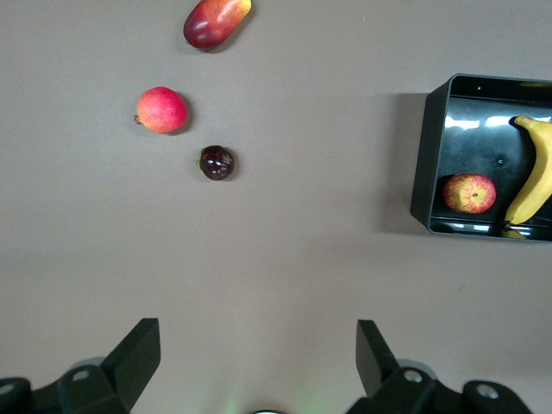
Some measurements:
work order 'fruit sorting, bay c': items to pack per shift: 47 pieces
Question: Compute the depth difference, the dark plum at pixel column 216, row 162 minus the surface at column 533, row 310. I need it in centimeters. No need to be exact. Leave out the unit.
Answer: -8

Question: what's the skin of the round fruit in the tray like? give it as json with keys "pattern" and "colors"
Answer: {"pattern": "streaked", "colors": ["red", "yellow"]}

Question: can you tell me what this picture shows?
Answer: several pieces of fruit on a pale grey surface, some loose and some in a black tray, with two dark gripper fingers at the bottom edge.

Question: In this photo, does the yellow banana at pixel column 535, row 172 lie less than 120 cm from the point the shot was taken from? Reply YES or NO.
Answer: YES

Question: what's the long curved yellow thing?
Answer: a banana

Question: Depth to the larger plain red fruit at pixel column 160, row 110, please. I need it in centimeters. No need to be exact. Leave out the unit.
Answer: 53

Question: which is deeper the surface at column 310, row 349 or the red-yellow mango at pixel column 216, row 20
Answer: surface at column 310, row 349

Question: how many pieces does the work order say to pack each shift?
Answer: 47 pieces

